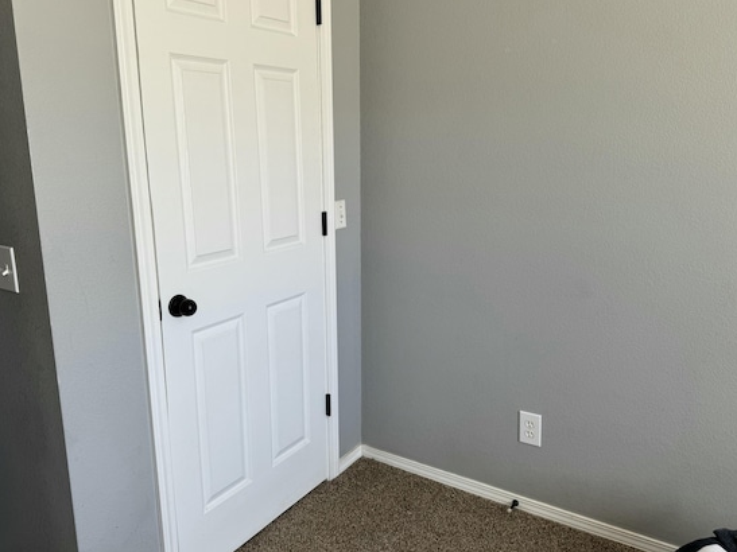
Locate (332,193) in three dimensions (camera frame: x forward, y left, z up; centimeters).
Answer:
(235, 14, 32)

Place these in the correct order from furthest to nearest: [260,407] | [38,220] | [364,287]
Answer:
[364,287] > [260,407] > [38,220]

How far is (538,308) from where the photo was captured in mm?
2205

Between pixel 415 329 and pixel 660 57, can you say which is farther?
pixel 415 329

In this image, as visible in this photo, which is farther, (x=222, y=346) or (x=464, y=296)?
(x=464, y=296)

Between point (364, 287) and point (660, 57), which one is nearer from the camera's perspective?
point (660, 57)

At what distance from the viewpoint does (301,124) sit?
7.13ft

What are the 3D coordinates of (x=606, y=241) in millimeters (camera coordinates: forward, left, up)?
(2032, -788, 114)

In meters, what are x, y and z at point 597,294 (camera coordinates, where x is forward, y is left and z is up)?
(2.08, -0.77, -0.06)

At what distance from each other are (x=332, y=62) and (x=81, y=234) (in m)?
1.19

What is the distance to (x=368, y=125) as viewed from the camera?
8.07 ft

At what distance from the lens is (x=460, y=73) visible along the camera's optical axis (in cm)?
221

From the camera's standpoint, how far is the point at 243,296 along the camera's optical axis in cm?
202

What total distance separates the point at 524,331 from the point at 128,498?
1428mm

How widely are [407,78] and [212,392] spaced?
136 cm

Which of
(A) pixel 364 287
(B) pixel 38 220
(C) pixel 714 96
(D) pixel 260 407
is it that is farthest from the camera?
(A) pixel 364 287

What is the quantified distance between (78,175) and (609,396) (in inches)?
70.7

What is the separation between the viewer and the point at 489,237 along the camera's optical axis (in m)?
2.26

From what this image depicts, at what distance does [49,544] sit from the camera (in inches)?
66.3

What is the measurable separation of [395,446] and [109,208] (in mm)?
1644

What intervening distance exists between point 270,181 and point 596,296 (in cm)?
117

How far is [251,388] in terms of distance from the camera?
6.89ft

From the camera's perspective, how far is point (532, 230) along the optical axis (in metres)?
2.16
